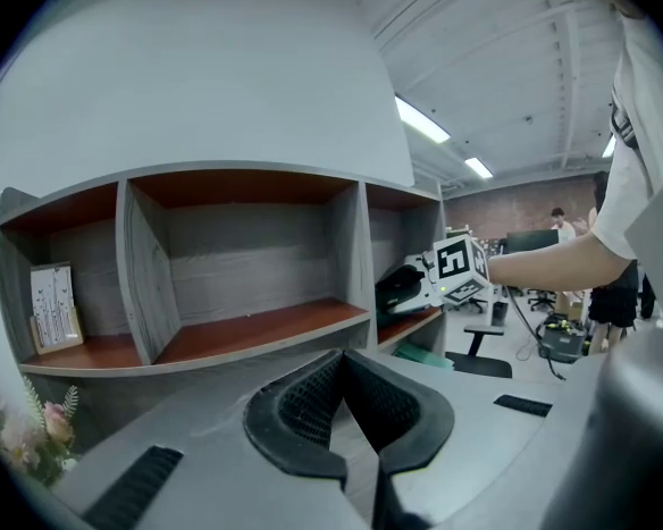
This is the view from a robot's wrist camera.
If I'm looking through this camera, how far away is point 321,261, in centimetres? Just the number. 36.7
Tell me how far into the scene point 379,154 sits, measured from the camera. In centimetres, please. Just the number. 44.3
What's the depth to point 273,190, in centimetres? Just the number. 25.2
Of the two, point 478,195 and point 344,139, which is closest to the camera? point 344,139
